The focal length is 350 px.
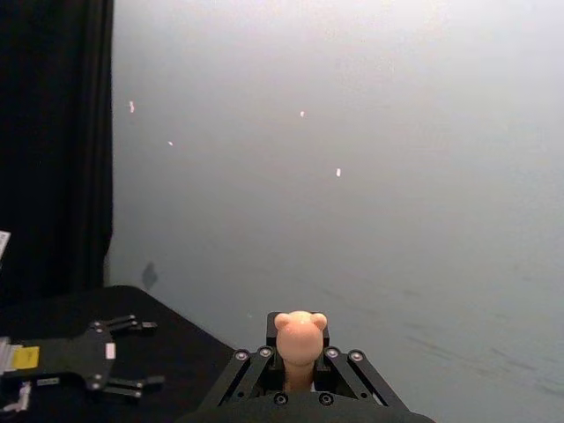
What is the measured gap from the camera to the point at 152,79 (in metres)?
0.812

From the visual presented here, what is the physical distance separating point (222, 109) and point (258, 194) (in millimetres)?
188

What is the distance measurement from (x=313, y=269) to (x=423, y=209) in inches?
7.61

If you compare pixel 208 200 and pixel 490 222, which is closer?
pixel 490 222

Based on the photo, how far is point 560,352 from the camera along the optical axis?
0.356 m

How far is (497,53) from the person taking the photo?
0.377 meters

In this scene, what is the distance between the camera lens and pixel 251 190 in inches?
24.56

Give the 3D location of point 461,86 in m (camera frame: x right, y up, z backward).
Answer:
(0.212, 0.146, -0.402)

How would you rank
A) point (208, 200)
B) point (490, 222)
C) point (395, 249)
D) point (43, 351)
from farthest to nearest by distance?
point (208, 200) > point (395, 249) > point (490, 222) > point (43, 351)

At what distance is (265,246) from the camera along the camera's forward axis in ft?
1.991

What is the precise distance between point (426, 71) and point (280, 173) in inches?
10.30

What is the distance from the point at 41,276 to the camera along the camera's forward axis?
0.908m

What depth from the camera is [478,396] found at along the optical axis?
0.405m

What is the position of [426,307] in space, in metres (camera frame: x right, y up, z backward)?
(0.187, -0.121, -0.439)

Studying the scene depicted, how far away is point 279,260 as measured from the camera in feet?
1.933

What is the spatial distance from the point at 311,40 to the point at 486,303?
0.435 metres

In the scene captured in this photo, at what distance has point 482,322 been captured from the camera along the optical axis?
1.310ft

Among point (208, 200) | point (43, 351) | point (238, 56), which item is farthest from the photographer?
point (208, 200)

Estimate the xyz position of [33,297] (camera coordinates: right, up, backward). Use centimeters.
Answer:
(-64.8, -22.5, -90.3)

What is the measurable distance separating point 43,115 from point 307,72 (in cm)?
70.5

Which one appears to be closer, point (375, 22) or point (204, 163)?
point (375, 22)

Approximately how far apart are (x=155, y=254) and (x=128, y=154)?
0.903ft

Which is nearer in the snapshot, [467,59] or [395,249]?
[467,59]
